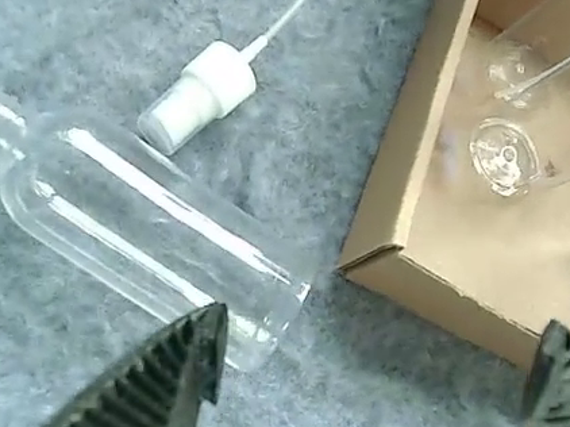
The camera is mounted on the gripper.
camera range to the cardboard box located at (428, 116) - 21.0 cm
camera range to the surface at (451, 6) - 24.9 cm
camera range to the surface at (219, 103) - 21.4 cm
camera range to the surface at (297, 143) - 23.7 cm
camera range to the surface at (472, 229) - 25.3 cm
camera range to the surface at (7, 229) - 19.3 cm
